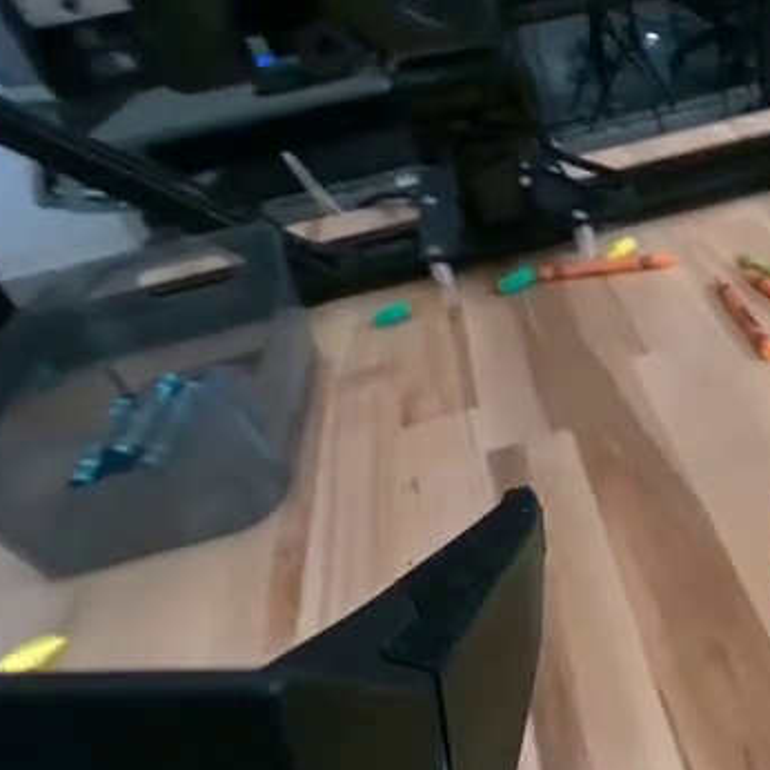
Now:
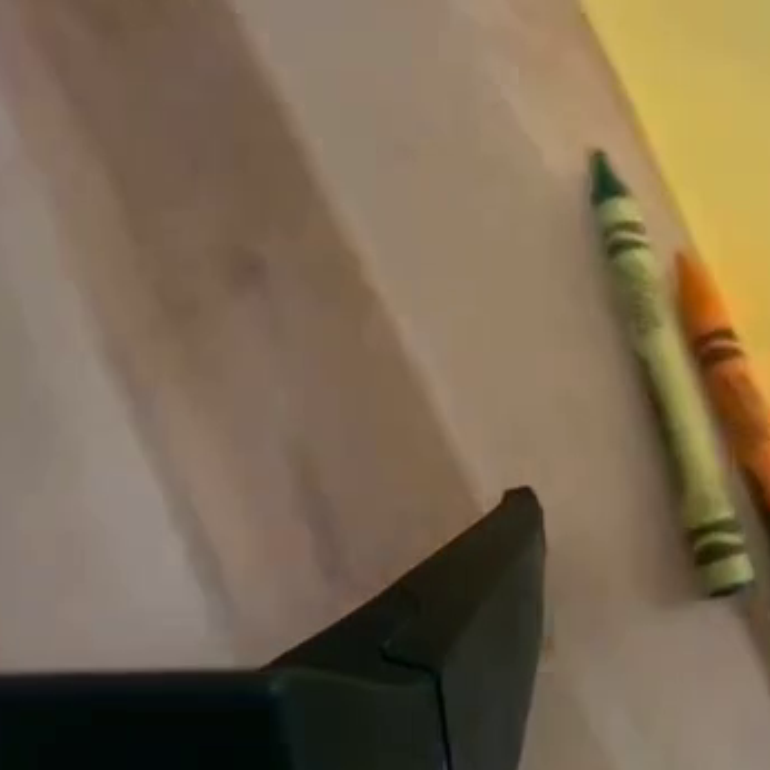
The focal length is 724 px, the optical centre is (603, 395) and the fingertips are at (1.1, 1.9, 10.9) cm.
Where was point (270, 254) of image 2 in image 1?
[727, 645]
